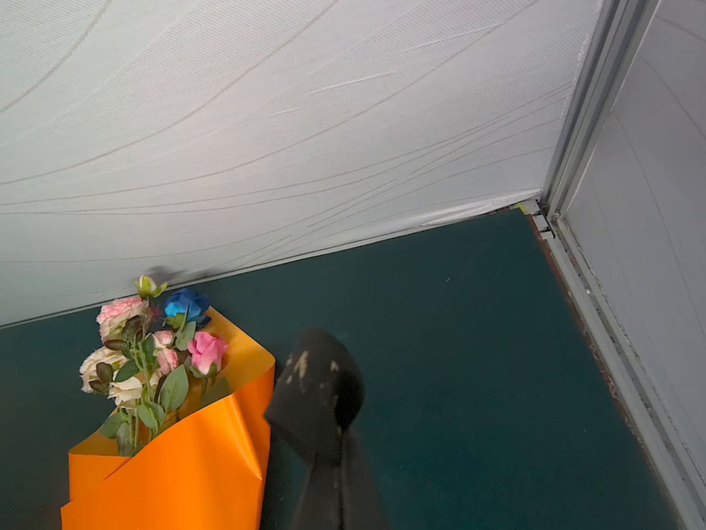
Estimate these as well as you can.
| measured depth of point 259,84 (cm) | 36.1 |
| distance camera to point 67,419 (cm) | 53.6 |
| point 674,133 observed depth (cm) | 34.3 |
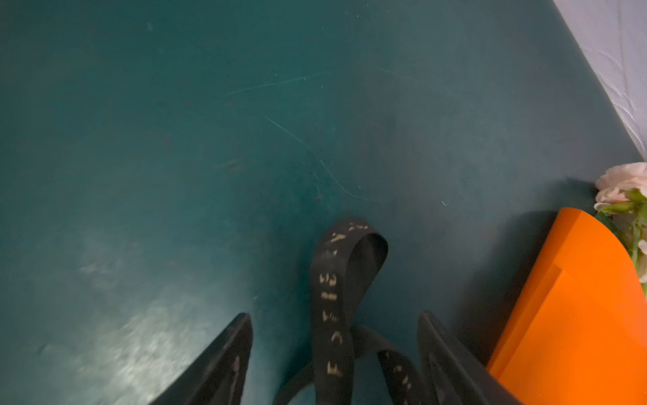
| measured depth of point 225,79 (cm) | 16.6 |
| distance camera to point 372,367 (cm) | 15.7 |
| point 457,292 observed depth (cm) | 18.9 |
